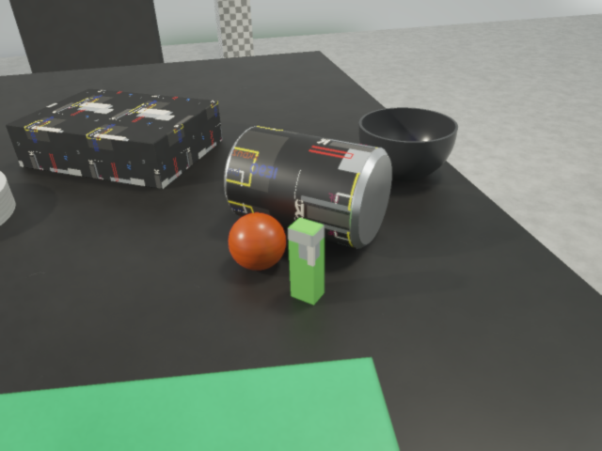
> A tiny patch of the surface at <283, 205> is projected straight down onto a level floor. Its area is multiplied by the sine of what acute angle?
Roughly 1°.
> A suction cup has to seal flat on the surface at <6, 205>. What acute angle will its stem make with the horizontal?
Roughly 0°.
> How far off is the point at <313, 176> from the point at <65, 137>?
Roughly 11 inches.
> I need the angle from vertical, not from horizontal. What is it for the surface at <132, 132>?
Roughly 90°.
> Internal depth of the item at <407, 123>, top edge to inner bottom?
Roughly 2 inches.
